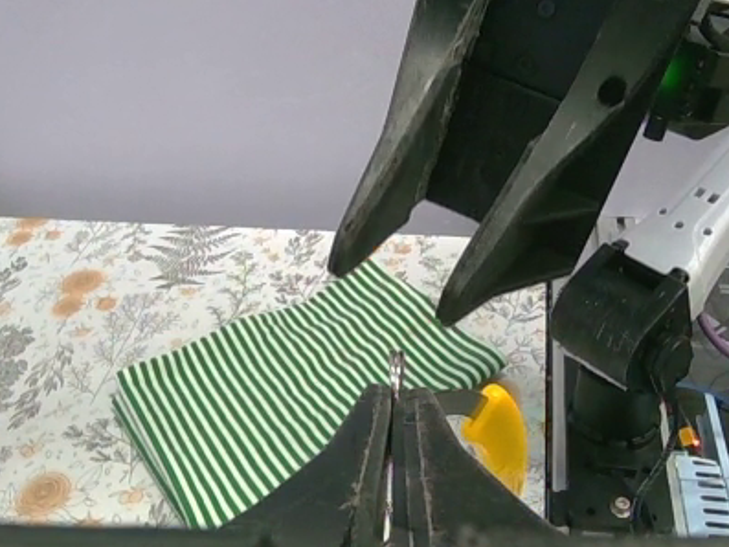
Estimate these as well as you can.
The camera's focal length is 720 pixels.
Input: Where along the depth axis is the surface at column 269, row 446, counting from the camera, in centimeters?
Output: About 54.0 cm
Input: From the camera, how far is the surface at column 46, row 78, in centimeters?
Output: About 82.7 cm
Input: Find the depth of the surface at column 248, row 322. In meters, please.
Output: About 0.653 m
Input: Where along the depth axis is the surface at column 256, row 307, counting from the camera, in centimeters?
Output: About 70.4 cm
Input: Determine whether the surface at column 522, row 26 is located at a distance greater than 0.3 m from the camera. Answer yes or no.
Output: No
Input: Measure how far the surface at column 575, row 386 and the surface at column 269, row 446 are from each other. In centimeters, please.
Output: About 23.8 cm
